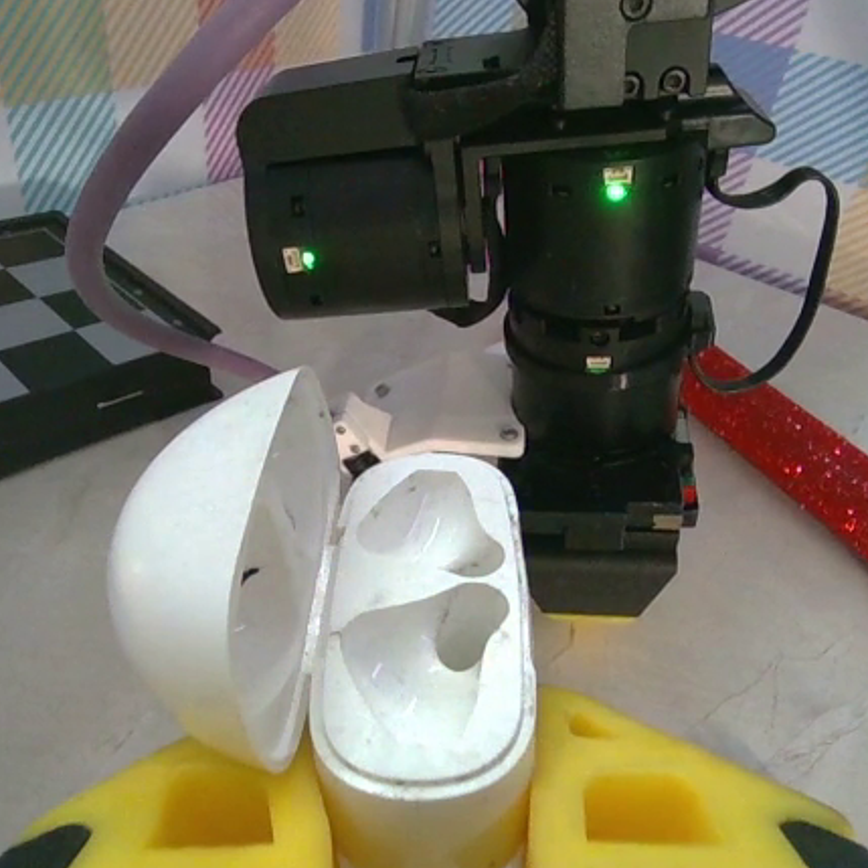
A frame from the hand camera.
1. Someone directly in front of the camera, looking back at it, wants to face the charging case located at (278, 608). Should they turn left or right?
right
2. Suppose a half-photo thumbnail must include the part of the charging case located at (278, 608). Which half, right or left, should it show?
left
